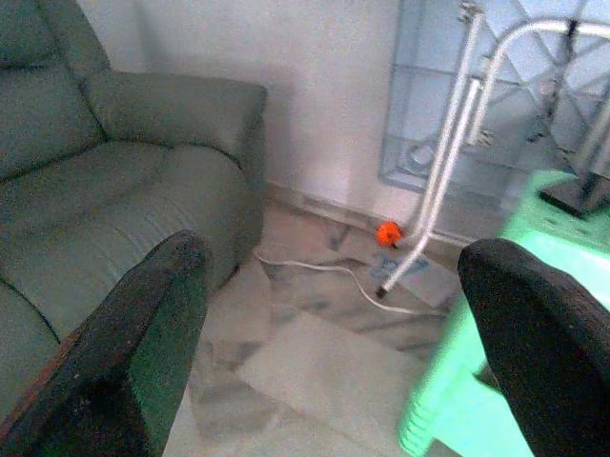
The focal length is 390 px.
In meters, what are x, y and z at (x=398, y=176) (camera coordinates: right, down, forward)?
(0.279, -0.145, 1.139)

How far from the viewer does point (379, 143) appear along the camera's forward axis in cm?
117.8

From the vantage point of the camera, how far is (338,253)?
1.268 metres

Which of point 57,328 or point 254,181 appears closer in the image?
point 57,328

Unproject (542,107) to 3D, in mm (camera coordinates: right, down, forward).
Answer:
(536, -267, 857)

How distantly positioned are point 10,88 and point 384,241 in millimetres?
1105

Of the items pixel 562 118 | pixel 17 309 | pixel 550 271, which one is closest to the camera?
pixel 550 271

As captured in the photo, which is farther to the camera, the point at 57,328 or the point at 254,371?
the point at 254,371

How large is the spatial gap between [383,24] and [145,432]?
1111 millimetres

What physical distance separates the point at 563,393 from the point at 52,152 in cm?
114.2

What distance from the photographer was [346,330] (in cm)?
101.5

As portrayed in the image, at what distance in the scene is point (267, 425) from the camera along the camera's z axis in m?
0.824

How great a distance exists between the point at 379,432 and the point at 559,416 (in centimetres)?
86.1

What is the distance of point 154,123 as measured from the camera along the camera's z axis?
998 mm

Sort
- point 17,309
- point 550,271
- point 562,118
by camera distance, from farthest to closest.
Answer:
point 562,118 → point 17,309 → point 550,271

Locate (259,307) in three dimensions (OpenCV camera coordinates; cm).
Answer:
(-12.6, 23.1, 107.7)

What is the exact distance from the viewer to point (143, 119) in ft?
3.311

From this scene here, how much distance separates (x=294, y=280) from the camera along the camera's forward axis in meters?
1.169

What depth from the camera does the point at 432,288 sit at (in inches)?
44.88

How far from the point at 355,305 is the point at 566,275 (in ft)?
3.417

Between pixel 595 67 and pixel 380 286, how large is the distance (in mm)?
713

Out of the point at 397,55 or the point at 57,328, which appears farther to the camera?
the point at 397,55

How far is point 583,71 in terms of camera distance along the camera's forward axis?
791 millimetres
